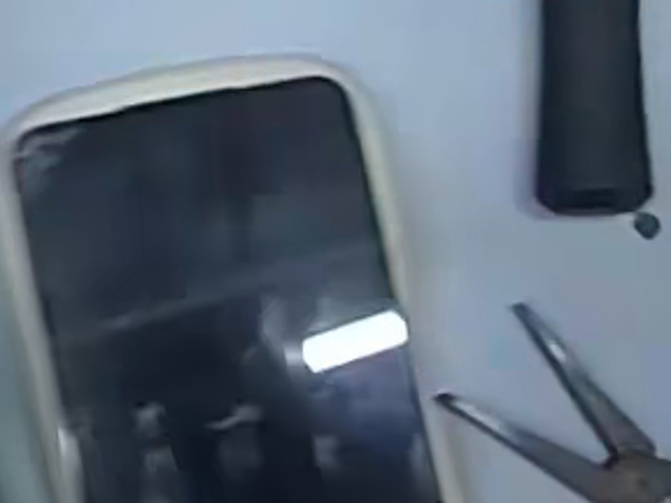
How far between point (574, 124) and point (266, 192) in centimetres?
6.8

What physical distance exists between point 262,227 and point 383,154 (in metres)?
0.03

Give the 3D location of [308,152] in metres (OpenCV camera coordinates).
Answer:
(-0.005, -0.020, 0.281)

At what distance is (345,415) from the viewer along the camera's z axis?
276mm

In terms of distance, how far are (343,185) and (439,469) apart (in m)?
0.06

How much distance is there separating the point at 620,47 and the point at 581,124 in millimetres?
18

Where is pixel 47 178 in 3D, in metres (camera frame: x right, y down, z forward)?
(-0.057, -0.015, 0.276)

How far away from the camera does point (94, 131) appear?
279mm

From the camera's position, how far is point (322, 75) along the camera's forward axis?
0.932ft

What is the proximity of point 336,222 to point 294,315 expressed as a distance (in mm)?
21

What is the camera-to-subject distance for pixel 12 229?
0.27 metres

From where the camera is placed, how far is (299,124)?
283mm

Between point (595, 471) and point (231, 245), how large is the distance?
90 millimetres

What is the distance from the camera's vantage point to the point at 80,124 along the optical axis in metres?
0.28

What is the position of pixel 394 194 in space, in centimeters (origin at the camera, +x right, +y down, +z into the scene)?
(1.2, -1.2, 28.7)

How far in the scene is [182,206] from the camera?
0.28m

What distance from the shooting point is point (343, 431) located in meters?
0.28

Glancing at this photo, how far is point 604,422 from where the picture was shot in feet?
0.97
